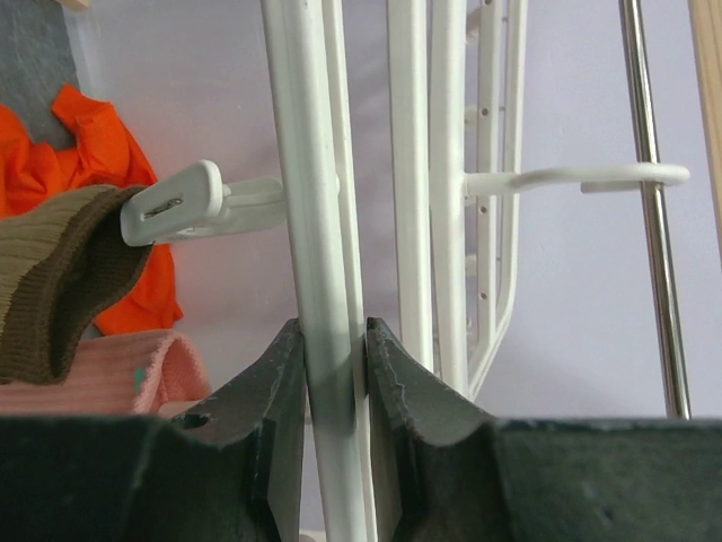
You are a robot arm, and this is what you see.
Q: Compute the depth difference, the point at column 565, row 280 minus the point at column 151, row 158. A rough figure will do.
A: approximately -11 centimetres
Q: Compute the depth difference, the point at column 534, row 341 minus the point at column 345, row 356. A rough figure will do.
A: approximately 37 centimetres
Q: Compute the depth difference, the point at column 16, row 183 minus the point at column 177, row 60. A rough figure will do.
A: approximately -12 centimetres
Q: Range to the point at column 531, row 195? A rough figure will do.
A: approximately 49 centimetres
